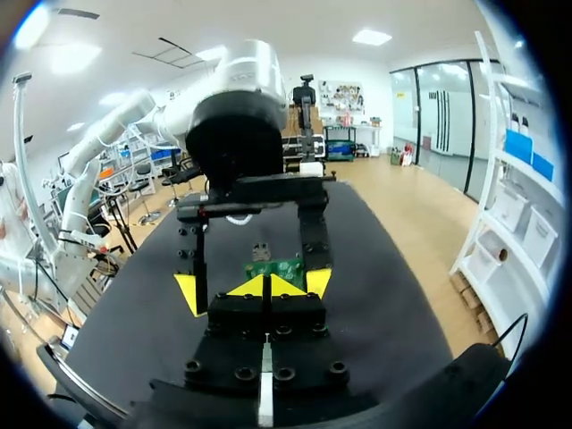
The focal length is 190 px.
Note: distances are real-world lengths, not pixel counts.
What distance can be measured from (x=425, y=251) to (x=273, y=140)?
1.74 meters

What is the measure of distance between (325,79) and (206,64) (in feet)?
8.97

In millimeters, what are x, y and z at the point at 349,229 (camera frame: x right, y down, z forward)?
(186, 51, 441)

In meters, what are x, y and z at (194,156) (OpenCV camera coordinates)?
(-0.059, -0.038, 0.128)

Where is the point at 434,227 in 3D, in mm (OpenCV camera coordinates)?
(1665, 196, 1431)

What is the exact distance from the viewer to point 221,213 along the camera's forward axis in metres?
0.17

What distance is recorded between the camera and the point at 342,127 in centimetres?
368.6

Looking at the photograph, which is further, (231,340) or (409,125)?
(409,125)

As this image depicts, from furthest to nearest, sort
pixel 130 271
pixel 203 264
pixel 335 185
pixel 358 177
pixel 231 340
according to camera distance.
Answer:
pixel 358 177 > pixel 335 185 > pixel 130 271 > pixel 203 264 > pixel 231 340

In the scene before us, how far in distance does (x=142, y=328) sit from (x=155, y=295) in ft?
0.28

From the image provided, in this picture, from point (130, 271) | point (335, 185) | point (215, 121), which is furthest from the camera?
point (335, 185)

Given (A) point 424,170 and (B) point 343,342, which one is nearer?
(B) point 343,342

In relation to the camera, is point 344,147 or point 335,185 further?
point 344,147

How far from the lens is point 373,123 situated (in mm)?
3697

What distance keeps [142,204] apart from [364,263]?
366.3 cm

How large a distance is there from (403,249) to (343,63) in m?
4.09

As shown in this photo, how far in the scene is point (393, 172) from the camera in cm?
290.9

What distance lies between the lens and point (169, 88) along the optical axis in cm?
343.1

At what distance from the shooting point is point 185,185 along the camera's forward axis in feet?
10.83

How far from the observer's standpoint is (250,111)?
0.10 metres

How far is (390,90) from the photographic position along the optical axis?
330.1 cm

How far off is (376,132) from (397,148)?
738mm

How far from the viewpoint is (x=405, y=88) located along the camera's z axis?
9.429 ft
